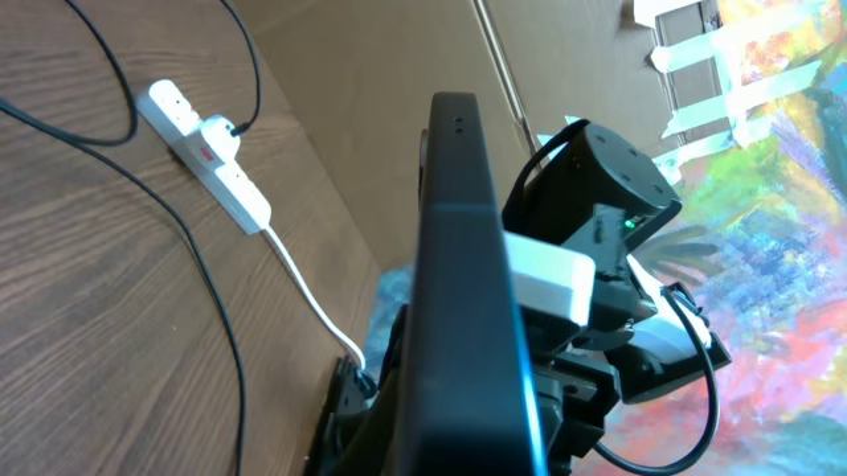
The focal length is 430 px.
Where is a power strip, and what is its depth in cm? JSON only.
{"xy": [201, 140], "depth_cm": 47.8}
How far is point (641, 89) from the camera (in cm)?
90.0
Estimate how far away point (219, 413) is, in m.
0.40
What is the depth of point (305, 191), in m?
0.81
